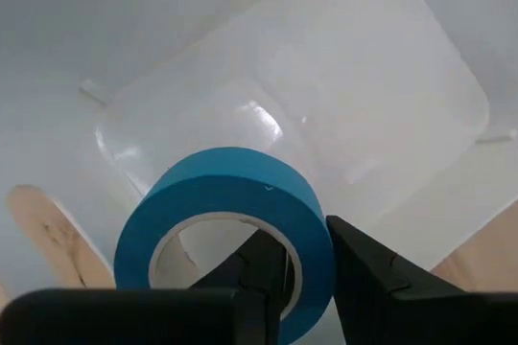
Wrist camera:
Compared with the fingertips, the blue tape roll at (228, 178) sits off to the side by 2.2 cm left.
